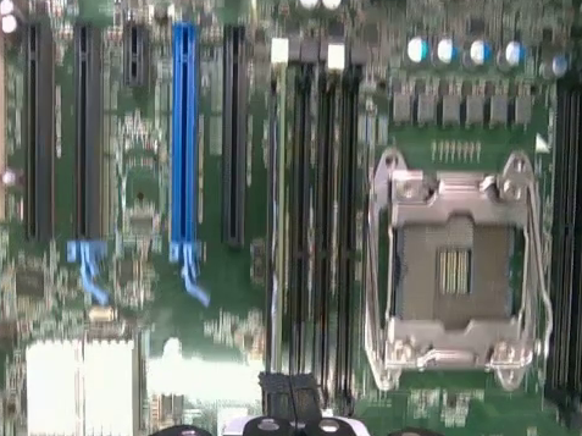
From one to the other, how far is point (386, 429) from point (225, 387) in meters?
0.074

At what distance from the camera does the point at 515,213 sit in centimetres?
20.8

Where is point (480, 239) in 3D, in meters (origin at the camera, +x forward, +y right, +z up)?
(0.210, 0.081, -0.010)

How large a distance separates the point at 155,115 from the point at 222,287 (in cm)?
7.9

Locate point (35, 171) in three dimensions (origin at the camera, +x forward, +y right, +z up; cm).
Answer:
(19.5, -10.6, 1.9)

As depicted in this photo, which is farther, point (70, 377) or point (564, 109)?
point (564, 109)

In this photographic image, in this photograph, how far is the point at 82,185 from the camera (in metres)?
0.198

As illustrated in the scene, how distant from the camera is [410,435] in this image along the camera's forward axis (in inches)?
3.98

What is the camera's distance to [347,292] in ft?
0.682

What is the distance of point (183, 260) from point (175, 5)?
108 millimetres

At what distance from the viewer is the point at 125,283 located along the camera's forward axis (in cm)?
20.3

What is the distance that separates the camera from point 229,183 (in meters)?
0.204

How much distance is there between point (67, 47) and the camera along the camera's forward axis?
0.201 metres

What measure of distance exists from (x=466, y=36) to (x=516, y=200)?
7.4cm

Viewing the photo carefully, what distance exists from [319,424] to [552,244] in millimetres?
156

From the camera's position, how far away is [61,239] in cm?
20.1

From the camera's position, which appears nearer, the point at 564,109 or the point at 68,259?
the point at 68,259

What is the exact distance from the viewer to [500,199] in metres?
0.209

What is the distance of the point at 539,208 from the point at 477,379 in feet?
0.263

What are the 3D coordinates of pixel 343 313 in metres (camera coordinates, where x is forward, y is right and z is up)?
(0.208, 0.023, -0.041)
